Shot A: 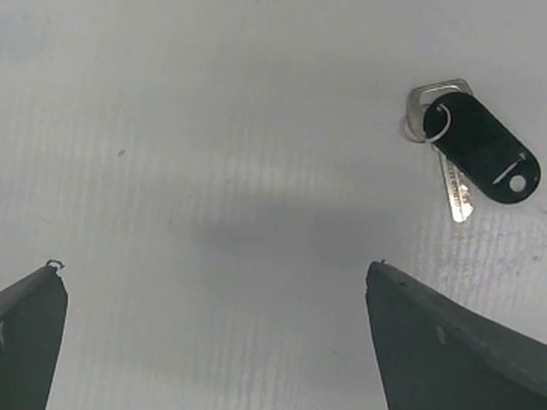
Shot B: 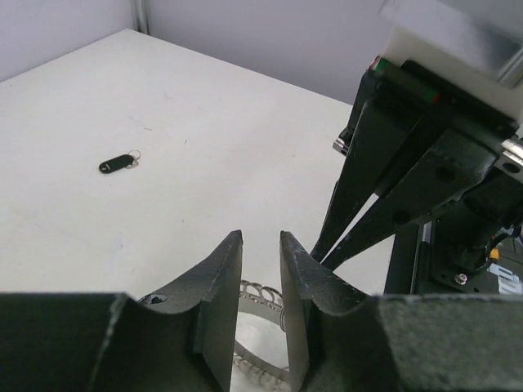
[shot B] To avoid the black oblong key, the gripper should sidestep right.
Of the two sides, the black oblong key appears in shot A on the right.
